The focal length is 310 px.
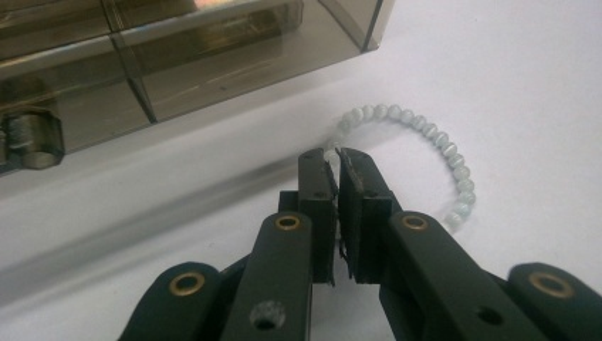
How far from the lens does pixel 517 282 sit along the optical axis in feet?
0.187

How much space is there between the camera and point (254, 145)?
126mm

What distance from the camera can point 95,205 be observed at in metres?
0.110

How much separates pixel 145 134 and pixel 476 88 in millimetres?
152

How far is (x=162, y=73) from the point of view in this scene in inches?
3.00

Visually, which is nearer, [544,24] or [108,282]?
[108,282]

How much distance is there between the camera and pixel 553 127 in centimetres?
13.7

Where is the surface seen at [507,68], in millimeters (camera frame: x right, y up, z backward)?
(106, 52, -156)

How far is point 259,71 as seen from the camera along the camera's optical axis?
91mm

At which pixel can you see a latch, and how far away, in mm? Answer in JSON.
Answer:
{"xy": [29, 134], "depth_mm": 65}

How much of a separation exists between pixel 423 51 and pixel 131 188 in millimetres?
152

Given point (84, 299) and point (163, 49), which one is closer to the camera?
point (163, 49)

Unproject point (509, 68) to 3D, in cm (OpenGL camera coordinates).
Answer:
(10.6, 5.2, -15.6)

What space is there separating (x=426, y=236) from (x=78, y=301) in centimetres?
10.3

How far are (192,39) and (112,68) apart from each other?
0.019 meters

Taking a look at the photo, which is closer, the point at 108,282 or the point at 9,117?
the point at 9,117

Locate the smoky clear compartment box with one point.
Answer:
[178,64]

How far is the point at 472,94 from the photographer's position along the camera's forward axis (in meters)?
0.146

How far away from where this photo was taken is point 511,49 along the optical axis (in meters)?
0.165
